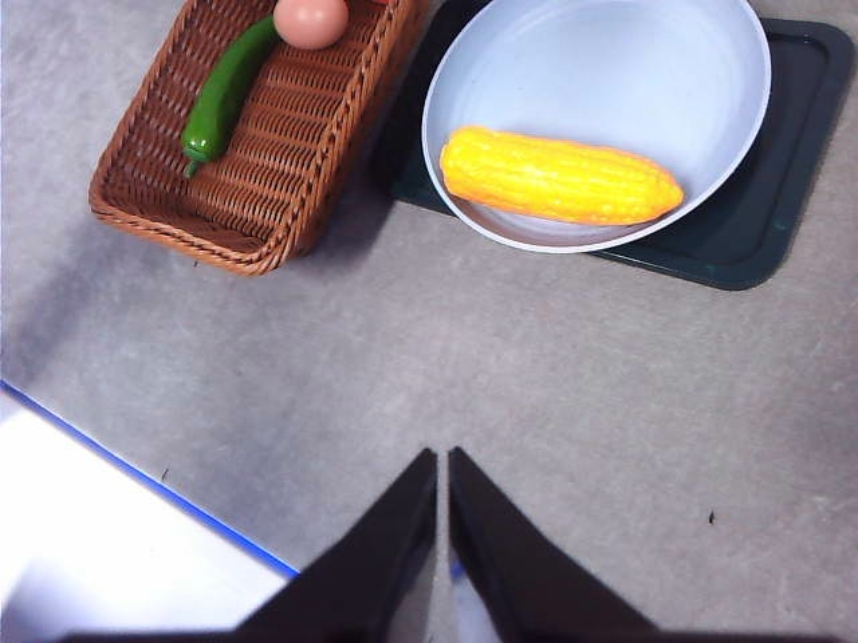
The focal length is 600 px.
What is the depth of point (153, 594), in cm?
39.8
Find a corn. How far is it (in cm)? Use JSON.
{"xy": [570, 181], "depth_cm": 32.7}
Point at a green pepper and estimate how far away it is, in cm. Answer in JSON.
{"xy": [216, 113], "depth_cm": 46.1}
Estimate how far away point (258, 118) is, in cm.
47.5
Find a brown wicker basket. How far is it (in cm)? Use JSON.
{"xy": [251, 210], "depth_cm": 44.9}
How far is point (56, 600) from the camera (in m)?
0.42
